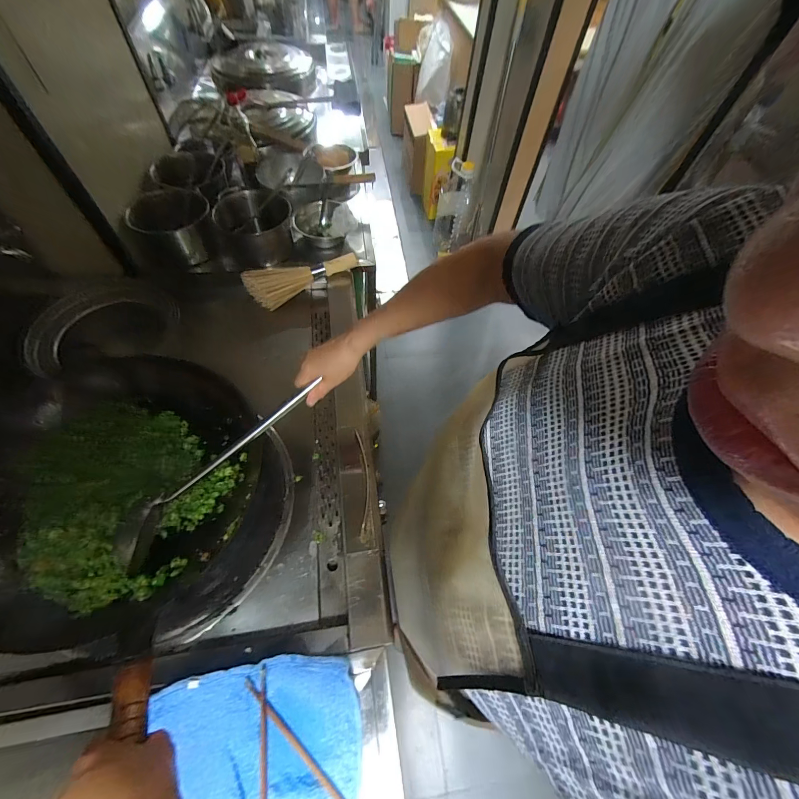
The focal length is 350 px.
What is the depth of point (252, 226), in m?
0.878
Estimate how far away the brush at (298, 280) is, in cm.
93.7
